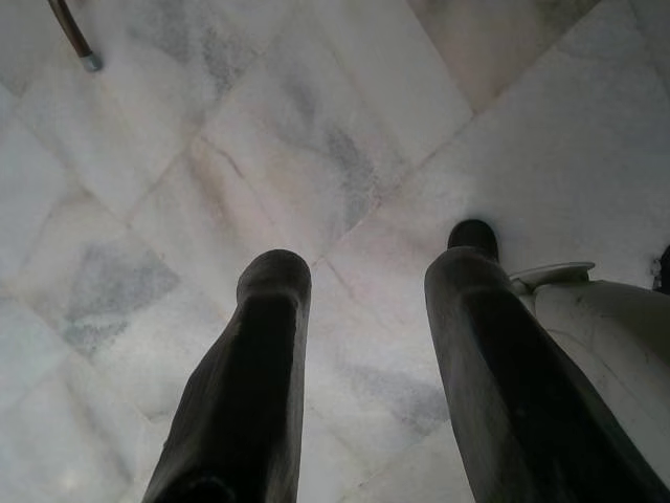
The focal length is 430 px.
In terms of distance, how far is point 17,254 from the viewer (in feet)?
2.388

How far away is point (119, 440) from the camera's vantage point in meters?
0.748

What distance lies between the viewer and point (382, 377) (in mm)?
646

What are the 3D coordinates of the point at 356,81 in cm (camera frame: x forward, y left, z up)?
(60.7, -2.6, 24.0)

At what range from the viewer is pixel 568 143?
0.571 metres

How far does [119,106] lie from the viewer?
65.4 cm

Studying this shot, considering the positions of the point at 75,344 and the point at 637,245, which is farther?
the point at 75,344

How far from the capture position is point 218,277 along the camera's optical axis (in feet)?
2.197

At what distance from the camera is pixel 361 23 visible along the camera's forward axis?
594mm

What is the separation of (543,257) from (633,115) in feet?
0.705

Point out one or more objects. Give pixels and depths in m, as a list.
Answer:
- pale marble floor (263, 137): 0.629 m

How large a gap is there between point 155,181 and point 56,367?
39.0 cm

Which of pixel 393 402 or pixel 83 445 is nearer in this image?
pixel 393 402

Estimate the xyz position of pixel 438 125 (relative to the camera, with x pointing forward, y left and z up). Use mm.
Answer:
(597, -139, 174)

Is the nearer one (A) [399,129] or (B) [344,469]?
(A) [399,129]

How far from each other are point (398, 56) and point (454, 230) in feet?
0.835

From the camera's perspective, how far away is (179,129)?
2.108ft

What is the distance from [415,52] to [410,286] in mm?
327
